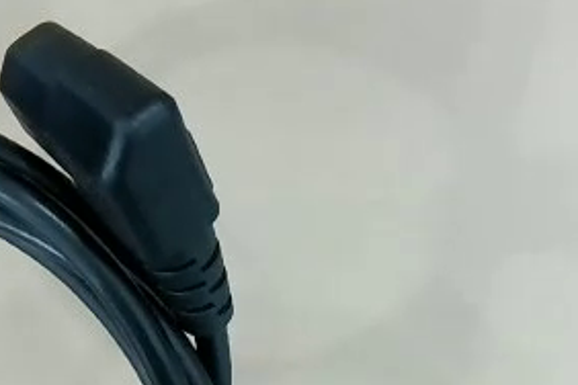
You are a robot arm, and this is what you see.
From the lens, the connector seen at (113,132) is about 3.9 inches away.
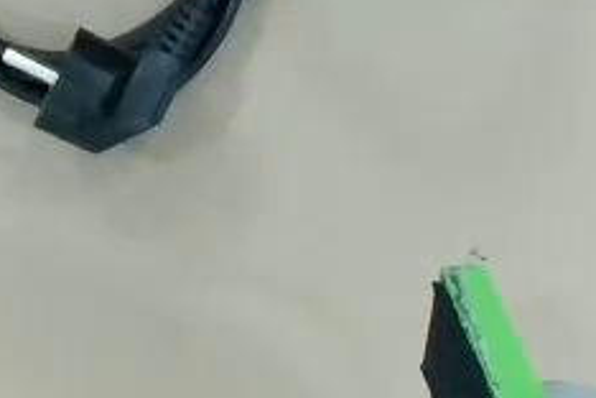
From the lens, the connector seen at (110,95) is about 11.8 inches away.
